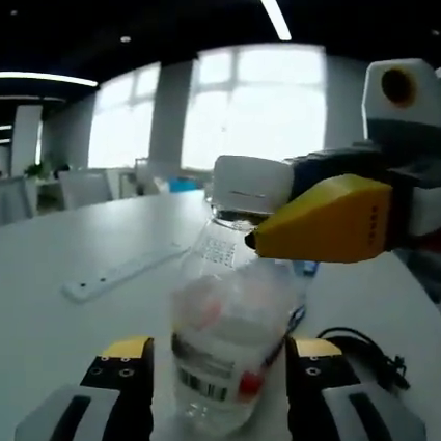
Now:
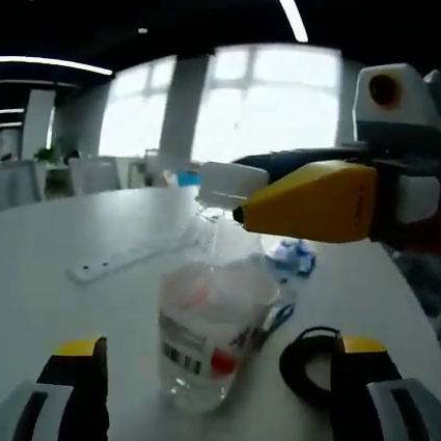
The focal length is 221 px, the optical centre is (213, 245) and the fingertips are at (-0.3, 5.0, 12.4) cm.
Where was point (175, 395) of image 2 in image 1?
[194, 419]
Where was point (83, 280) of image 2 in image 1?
[81, 298]
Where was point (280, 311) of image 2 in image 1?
[293, 315]
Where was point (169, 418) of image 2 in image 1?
out of view
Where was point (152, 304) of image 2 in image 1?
[156, 320]
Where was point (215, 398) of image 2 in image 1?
[239, 418]
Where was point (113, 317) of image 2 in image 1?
[116, 336]
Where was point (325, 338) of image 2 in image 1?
[341, 340]
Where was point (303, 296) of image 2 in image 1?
[312, 296]
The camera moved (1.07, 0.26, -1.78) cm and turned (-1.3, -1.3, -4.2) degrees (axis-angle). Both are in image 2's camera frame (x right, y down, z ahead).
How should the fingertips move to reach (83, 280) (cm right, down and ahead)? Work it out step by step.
In image 1: (81, 298)
Lens distortion: too large to triangulate
Depth: about 27.9 cm
Right of the camera: about -18.9 cm
Down from the camera: about 5.1 cm
From the fingertips = (right, down, depth) - fingertips = (-18.9, 5.1, 27.9) - (-0.3, 5.0, 12.4) = (-18.6, 0.1, 15.5) cm
Between the fingers? no
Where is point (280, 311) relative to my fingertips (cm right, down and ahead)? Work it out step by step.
In image 1: (293, 315)
Lens distortion: too large to triangulate
Depth: about 28.1 cm
Right of the camera: about 9.2 cm
Down from the camera: about 9.0 cm
From the fingertips = (right, down, depth) - fingertips = (9.2, 9.0, 28.1) - (-0.3, 5.0, 12.4) = (9.5, 4.0, 15.7) cm
Between the fingers? no
